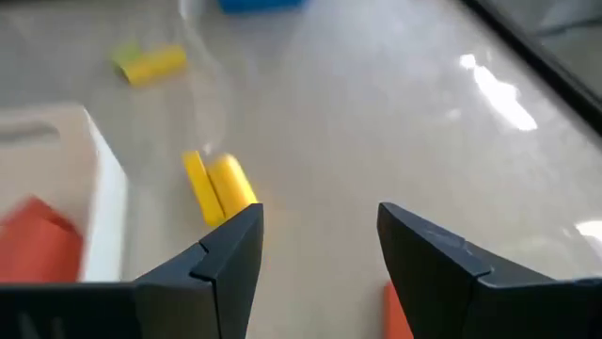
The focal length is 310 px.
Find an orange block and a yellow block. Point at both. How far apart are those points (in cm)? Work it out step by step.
Orange block: pixel (393, 316), depth ≈ 21.4 cm
Yellow block: pixel (232, 188), depth ≈ 25.5 cm
Difference in the image plane ≈ 15.0 cm
Depth difference = 25.5 - 21.4 = 4.1 cm
Total distance = √(difference in the image plane² + depth difference²) = √(15.0² + 4.1²) = 15.6 cm
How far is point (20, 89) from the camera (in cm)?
36.2
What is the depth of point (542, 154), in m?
0.308
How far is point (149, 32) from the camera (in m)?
0.425
